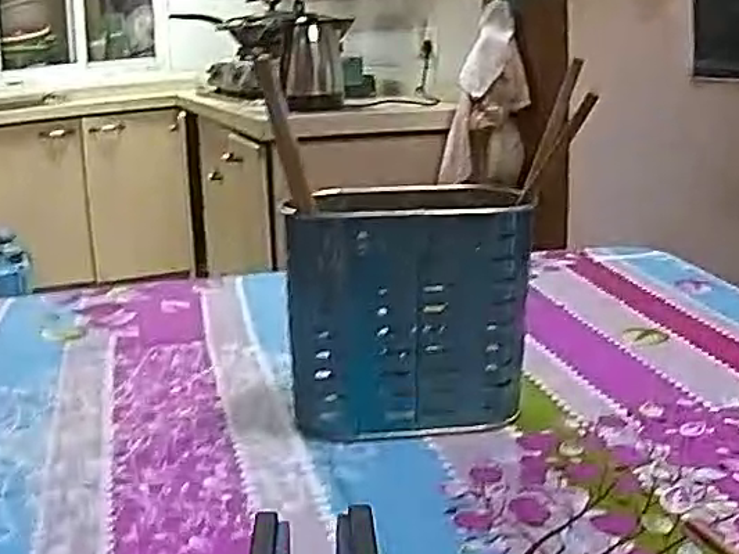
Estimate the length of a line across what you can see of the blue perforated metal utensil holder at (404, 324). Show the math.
Physical size ≈ 14.5 cm
Edge pixels: (288, 317), (525, 308)
Size in the image = √((525 − 288)² + (317 − 308)²) = 237 px
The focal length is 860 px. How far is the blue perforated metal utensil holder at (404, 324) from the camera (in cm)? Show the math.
Depth = focal length × physical size / size in the image = 860 × 14.5 / 237 = 52.6 cm
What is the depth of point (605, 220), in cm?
180.9
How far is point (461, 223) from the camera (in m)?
0.485
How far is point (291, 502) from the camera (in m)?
0.460
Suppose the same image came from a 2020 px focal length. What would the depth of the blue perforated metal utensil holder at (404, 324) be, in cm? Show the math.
Depth = focal length × physical size / size in the image = 2020 × 14.5 / 237 = 123.6 cm
